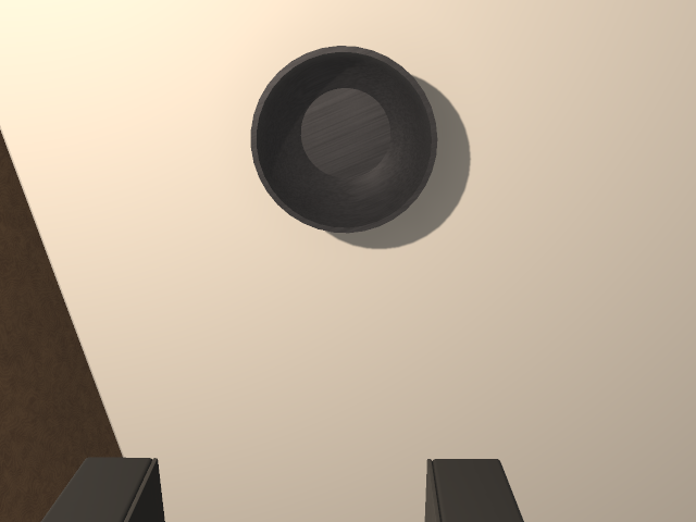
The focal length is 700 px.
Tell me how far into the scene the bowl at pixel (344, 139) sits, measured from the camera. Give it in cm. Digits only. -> 39.5
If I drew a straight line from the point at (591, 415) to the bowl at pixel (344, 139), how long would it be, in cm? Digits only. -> 23.9
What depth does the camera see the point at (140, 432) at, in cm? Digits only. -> 46.4
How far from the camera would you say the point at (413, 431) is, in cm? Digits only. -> 45.8
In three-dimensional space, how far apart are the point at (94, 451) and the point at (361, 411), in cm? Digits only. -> 76.1
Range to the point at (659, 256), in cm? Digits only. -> 41.6
